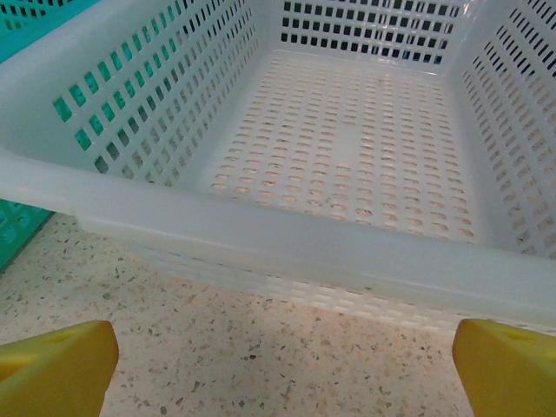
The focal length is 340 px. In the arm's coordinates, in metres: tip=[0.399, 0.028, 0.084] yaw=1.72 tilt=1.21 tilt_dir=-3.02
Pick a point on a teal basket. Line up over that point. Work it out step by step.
Teal basket: at (16, 229)
Spot straight below the gripper: (271, 407)
Gap right in the image ≈ -0.137 m
Gap up in the image ≈ 0.076 m
Image right, in the arm's axes = (cos(yaw), sin(yaw)) = (cos(1.72), sin(1.72)) = (-0.149, 0.989)
Image up, in the arm's axes = (-sin(yaw), cos(yaw)) = (-0.989, -0.149)
Move = gap right × image right + gap up × image up = -0.137 × (-0.149, 0.989) + 0.076 × (-0.989, -0.149) = (-0.055, -0.147) m
New position = tip + move = (0.399, 0.028) + (-0.055, -0.147) = (0.344, -0.119) m
Length of the move = √((-0.055)² + (-0.147)²) = 0.157 m
Lined up already (within 0.02 m)? 0.157 ≥ 0.02, so no
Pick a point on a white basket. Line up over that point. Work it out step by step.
White basket: at (396, 115)
Spot straight below the gripper: (271, 407)
Gap right in the image ≈ 0.104 m
Gap up in the image ≈ 0.223 m
Image right, in the arm's axes = (cos(yaw), sin(yaw)) = (cos(1.72), sin(1.72)) = (-0.149, 0.989)
Image up, in the arm's axes = (-sin(yaw), cos(yaw)) = (-0.989, -0.149)
Move = gap right × image right + gap up × image up = 0.104 × (-0.149, 0.989) + 0.223 × (-0.989, -0.149) = (-0.236, 0.070) m
New position = tip + move = (0.399, 0.028) + (-0.236, 0.070) = (0.163, 0.098) m
Length of the move = √((-0.236)² + 0.070²) = 0.246 m
Lined up already (within 0.02 m)? 0.246 ≥ 0.02, so no
